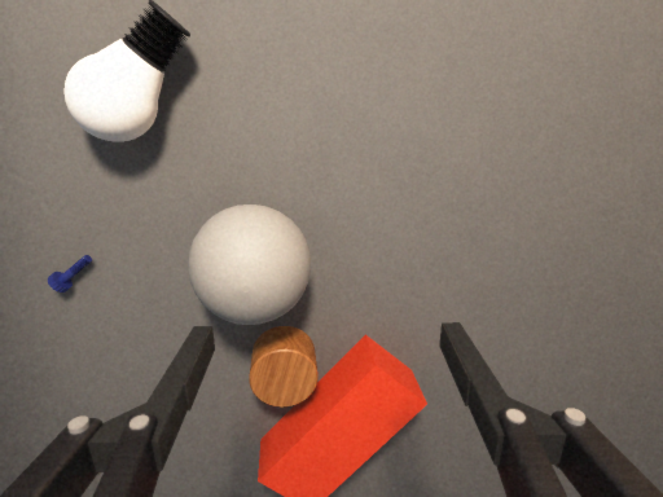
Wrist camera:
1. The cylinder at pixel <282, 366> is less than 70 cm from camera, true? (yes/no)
yes
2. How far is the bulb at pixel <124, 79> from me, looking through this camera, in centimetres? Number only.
22.3
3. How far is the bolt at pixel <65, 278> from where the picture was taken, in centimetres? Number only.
28.5
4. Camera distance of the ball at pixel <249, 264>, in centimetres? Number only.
23.0
